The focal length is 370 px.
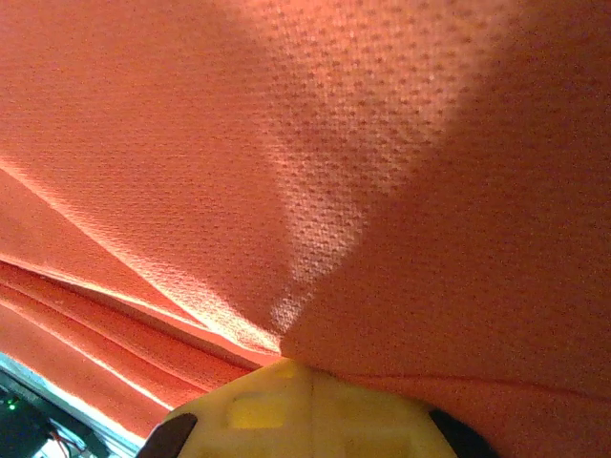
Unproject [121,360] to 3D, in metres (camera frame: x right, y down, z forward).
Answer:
(-0.067, 0.048, 0.133)

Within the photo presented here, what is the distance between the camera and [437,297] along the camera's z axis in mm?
60

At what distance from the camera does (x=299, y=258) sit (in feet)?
0.217

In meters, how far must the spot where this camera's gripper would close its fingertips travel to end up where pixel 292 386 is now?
0.022

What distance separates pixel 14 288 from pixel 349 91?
173 mm

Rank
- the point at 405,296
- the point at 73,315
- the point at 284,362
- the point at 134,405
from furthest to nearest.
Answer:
the point at 134,405 → the point at 73,315 → the point at 284,362 → the point at 405,296

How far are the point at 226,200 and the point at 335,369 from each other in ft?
0.131

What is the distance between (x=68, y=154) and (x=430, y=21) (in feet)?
0.248

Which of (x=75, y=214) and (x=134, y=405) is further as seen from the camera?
(x=134, y=405)

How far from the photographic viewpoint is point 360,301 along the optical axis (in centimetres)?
6.5

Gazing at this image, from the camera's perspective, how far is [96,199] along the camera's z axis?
8.1 centimetres

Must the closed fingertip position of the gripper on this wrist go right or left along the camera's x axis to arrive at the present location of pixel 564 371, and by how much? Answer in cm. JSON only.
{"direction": "right", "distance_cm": 3.8}

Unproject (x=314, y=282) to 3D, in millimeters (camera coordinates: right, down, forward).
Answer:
(1, 10, 67)

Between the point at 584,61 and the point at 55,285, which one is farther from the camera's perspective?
the point at 55,285

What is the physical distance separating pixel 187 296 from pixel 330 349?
34mm

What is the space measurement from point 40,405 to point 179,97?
1.433 feet

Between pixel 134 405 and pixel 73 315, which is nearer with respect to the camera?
pixel 73 315

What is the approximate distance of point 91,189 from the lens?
8.1 cm

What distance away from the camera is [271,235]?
0.067 meters

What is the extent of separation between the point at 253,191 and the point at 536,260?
0.045 metres

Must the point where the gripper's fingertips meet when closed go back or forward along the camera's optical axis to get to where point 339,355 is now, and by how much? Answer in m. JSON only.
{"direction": "back", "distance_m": 0.020}

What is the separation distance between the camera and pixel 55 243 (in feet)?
0.370

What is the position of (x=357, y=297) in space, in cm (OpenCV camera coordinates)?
(0.9, 1.2, 6.5)

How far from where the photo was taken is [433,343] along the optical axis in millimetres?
63

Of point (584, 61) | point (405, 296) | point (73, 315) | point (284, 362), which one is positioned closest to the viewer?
point (584, 61)

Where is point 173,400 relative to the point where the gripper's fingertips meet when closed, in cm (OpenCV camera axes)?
(-4.6, 2.1, 2.9)

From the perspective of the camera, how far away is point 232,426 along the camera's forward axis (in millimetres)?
61
